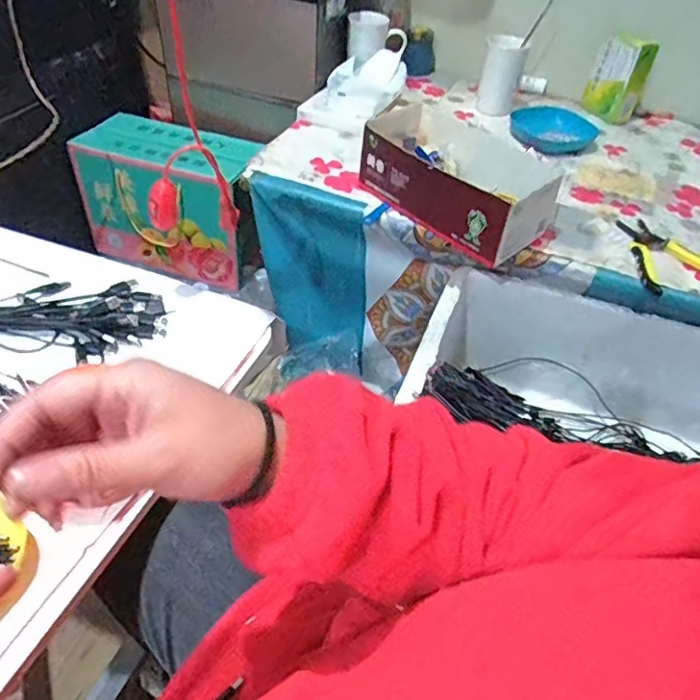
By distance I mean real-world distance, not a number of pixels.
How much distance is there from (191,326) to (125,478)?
0.40 m

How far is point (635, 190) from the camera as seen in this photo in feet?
2.95

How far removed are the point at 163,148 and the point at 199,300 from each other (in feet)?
1.61

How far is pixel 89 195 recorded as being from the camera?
107.5cm

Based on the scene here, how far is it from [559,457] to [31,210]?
3.517ft

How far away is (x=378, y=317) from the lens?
97.0 cm

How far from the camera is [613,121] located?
1068 mm

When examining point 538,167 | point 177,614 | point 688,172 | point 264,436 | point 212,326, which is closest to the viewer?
point 264,436

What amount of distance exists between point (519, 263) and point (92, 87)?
821 millimetres

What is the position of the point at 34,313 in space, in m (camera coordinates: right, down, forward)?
(-0.345, -0.039, 0.624)

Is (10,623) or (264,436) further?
(10,623)

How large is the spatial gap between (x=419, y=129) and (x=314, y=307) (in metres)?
0.32

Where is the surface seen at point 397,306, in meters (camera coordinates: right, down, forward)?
(0.078, -0.072, 0.941)

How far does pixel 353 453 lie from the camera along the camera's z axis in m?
0.29

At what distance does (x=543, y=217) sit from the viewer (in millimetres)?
756

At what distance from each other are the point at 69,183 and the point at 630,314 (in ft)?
3.27

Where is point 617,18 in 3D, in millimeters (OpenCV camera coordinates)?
(447, -554, 955)

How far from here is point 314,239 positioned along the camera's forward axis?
872 millimetres

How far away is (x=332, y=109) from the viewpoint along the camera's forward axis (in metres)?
0.95

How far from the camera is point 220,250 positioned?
3.464 ft

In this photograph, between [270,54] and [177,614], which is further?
[270,54]

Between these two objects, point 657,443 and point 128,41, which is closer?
point 657,443

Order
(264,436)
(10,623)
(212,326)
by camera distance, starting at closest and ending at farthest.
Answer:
(264,436)
(10,623)
(212,326)
